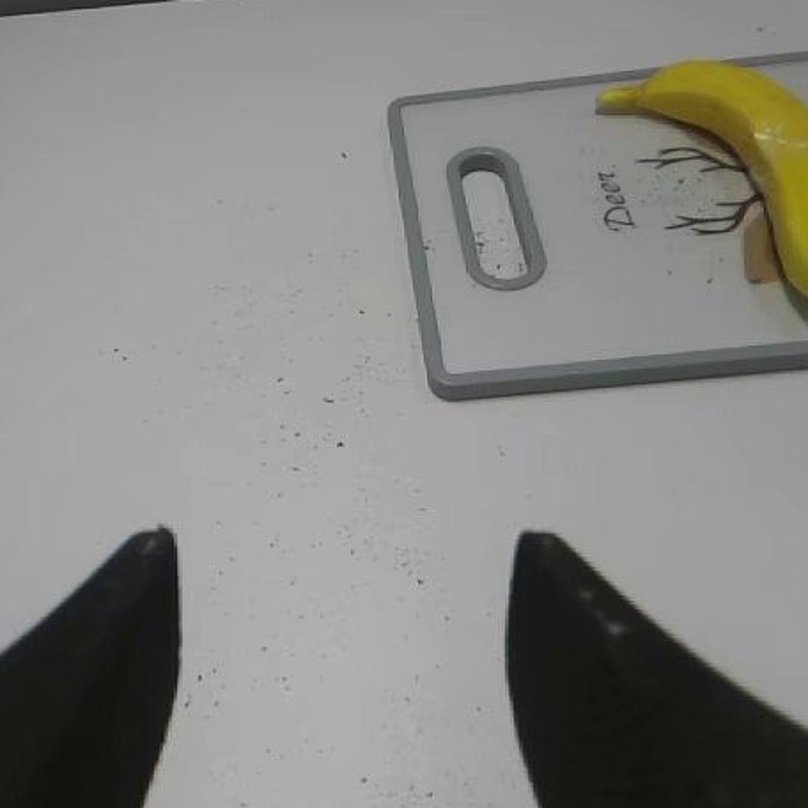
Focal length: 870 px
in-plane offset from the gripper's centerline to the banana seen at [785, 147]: 22.1 cm right, 2.2 cm up
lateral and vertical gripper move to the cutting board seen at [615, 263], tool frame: 14.0 cm right, 3.2 cm down
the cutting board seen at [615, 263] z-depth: 43.6 cm
